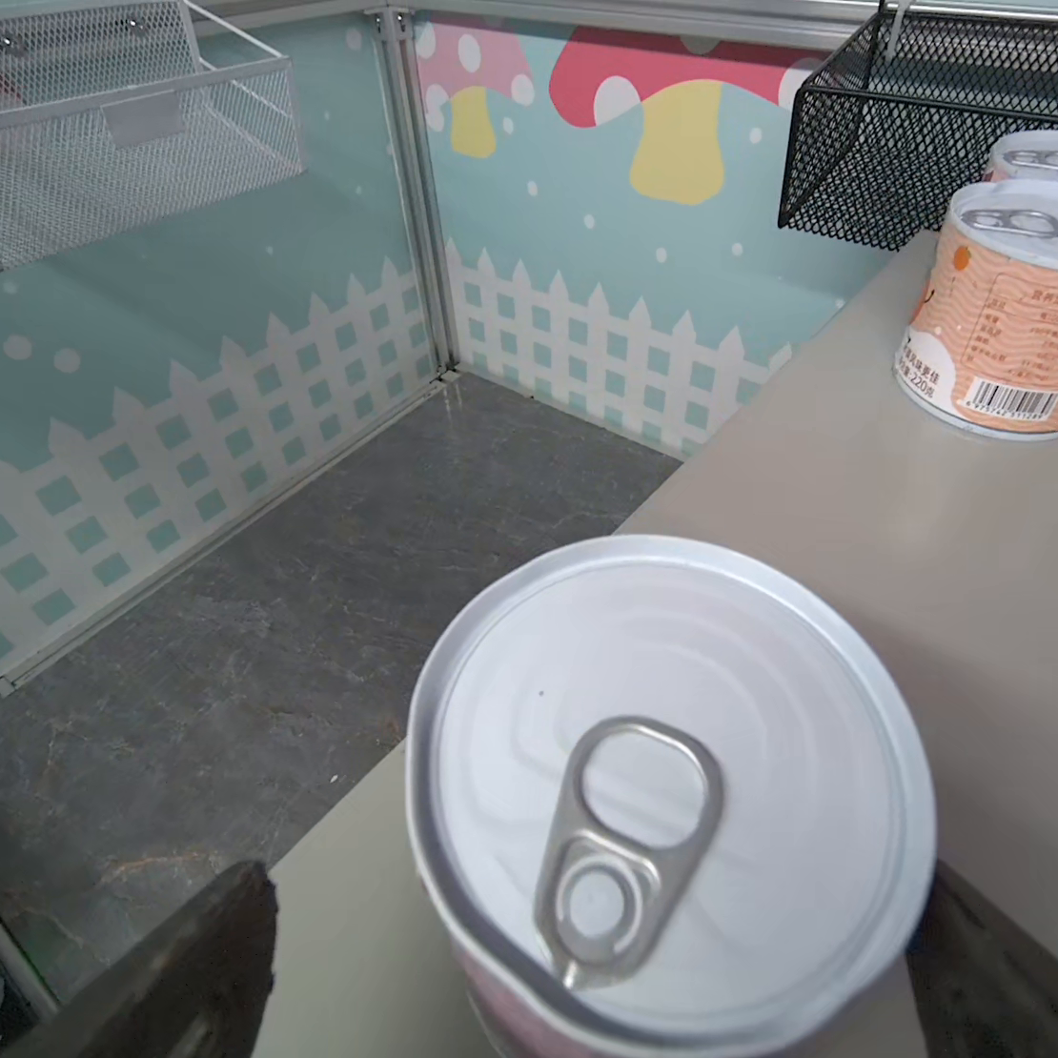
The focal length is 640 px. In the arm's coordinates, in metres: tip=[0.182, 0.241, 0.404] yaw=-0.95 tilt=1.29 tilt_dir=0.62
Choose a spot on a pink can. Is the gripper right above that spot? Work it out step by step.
Pink can: at (669, 786)
Where the gripper would land: (580, 907)
Gap right in the picture ≈ 0.012 m
Gap up in the picture ≈ 0.006 m
Picture right, in the arm's axes = (cos(yaw), sin(yaw)) = (cos(-0.95), sin(-0.95)) = (0.582, -0.813)
Picture up, in the arm's axes = (-sin(yaw), cos(yaw)) = (0.813, 0.582)
Move = gap right × picture right + gap up × picture up = 0.012 × (0.582, -0.813) + 0.006 × (0.813, 0.582) = (0.012, -0.006) m
Goal = tip + move = (0.182, 0.241) + (0.012, -0.006) = (0.194, 0.235) m
Distance to move = √(0.012² + (-0.006)²) = 0.013 m
Lined up (within 0.02 m)? 0.013 < 0.02, so yes
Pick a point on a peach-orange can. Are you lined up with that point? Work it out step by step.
Peach-orange can: at (1056, 262)
Where the gripper would land: (580, 907)
Gap right in the picture ≈ 0.153 m
Gap up in the picture ≈ 0.170 m
Picture right, in the arm's axes = (cos(yaw), sin(yaw)) = (cos(-0.95), sin(-0.95)) = (0.582, -0.813)
Picture up, in the arm's axes = (-sin(yaw), cos(yaw)) = (0.813, 0.582)
Move = gap right × picture right + gap up × picture up = 0.153 × (0.582, -0.813) + 0.170 × (0.813, 0.582) = (0.227, -0.025) m
Goal = tip + move = (0.182, 0.241) + (0.227, -0.025) = (0.409, 0.216) m
Distance to move = √(0.227² + (-0.025)²) = 0.228 m
Lined up (within 0.02 m)? 0.228 ≥ 0.02, so no
